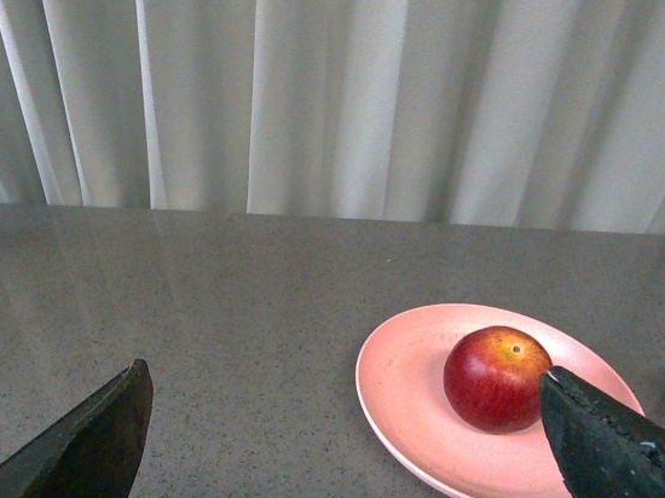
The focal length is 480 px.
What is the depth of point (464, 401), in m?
0.368
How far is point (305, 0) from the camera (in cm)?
58.4
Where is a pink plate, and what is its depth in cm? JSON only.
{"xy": [431, 435], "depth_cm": 37.9}
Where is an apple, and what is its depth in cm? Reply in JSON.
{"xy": [495, 368], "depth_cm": 35.2}
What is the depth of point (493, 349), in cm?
35.9
